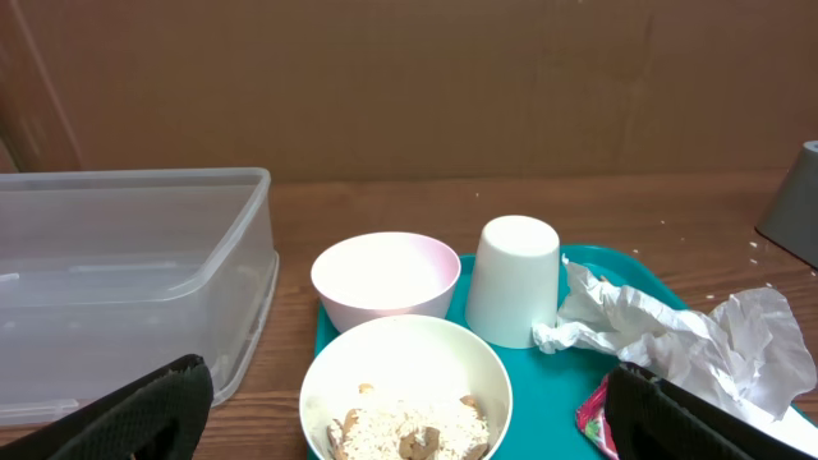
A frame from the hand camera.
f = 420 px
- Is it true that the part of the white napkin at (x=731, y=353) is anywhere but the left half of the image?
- Yes
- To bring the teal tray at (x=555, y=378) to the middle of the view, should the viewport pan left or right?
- Right
